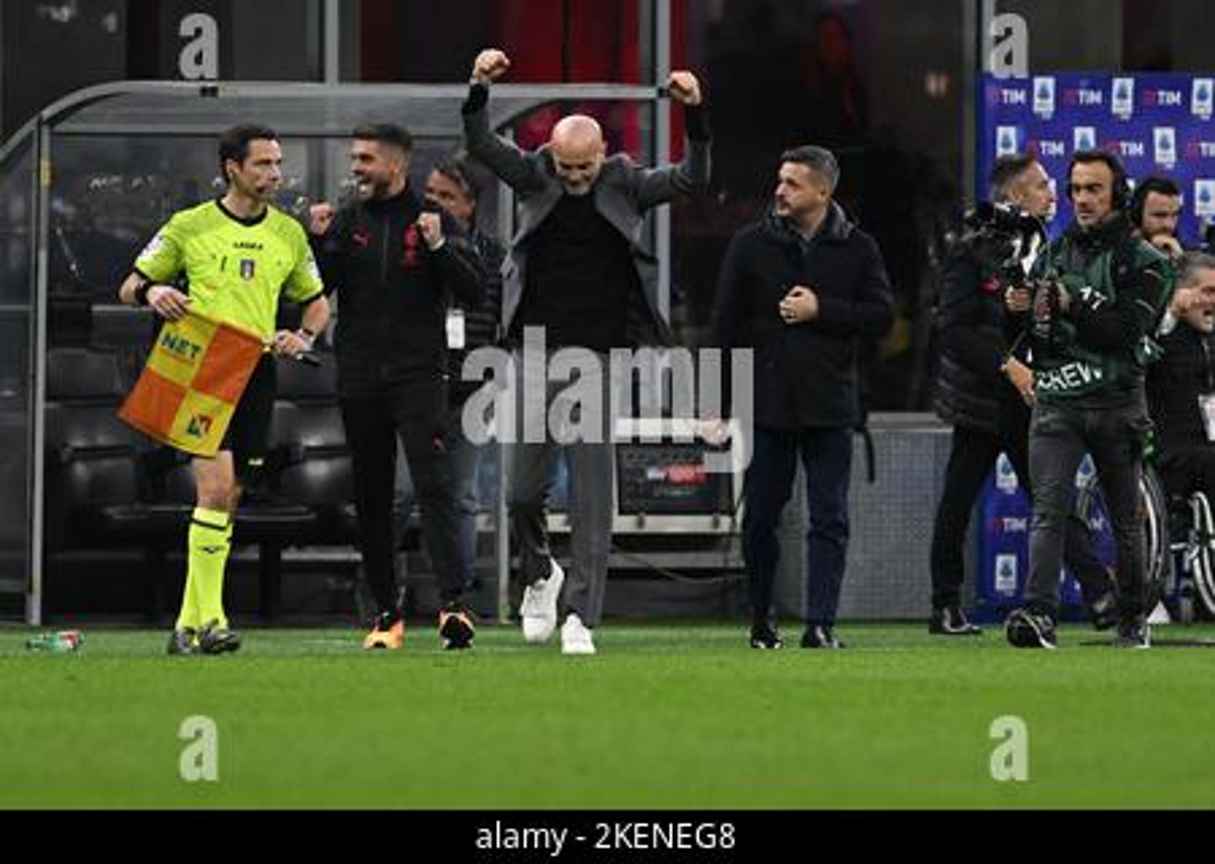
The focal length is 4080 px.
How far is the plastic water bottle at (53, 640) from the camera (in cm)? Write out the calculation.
Endpoints: (25, 641), (82, 641)
Physical size ≈ 25.2 cm
Size in pixels = 82 − 25 = 57 px
Depth = focal length × physical size ÷ size in pixels = 4080 × 25.2 ÷ 57 = 1803.8 cm
